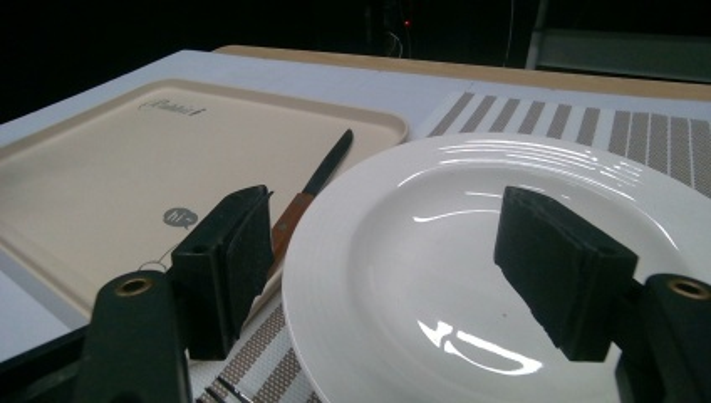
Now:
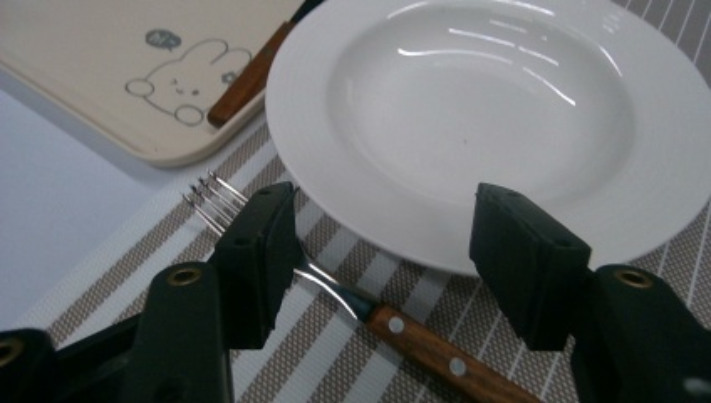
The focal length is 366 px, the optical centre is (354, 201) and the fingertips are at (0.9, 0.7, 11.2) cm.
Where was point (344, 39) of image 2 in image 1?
[359, 212]
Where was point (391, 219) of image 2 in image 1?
out of view
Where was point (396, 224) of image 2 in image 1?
out of view
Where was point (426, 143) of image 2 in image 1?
[461, 321]
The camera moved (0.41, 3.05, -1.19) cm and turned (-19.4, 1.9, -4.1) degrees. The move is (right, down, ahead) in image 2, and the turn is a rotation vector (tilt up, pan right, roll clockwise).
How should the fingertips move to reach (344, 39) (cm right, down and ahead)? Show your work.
Match in image 1: (359, 212)
Lens distortion: small
Corrected for the turn = (359, 212) rotated by (19.4, -1.9, 4.1) degrees = (350, 84)
Shift in y = 84 − 39 = 45 px
Pixels from centre = 84 − 201 = -117 px
Depth = (focal length × move down − pixels from centre × move ahead) / shift = (366 × 3.05 − (-117) × (-1.19)) / 45 = (1116.3 − 139.23) / 45 = 977.07 / 45 = 21.7 cm
Right of the camera = (x − centre x) × depth / focal length = (344 − 354) × 21.7 / 366 = -0.6 cm
Down from the camera = (y − centre y) × depth / focal length = (39 − 201) × 21.7 / 366 = -9.6 cm
Offset = (right, down, depth) − fingertips = (-0.6, -9.6, 21.7) − (0.9, 0.7, 11.2) = (-1.5, -10.3, 10.5) cm
If I closed now, would that point be between the fingertips? no
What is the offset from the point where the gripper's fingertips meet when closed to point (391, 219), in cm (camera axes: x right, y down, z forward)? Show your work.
Match in image 1: out of view, so can't triangulate
Depth ≈ 14.6 cm
Right of the camera = (x − centre x) × depth / focal length = (391 − 354) × 14.6 / 366 = 1.5 cm
Down from the camera = (y − centre y) × depth / focal length = (219 − 201) × 14.6 / 366 = 0.7 cm
Offset = (right, down, depth) − fingertips = (1.5, 0.7, 14.6) − (0.9, 0.7, 11.2) = (0.6, 0.0, 3.4) cm
If I closed now, would that point be between the fingertips? no
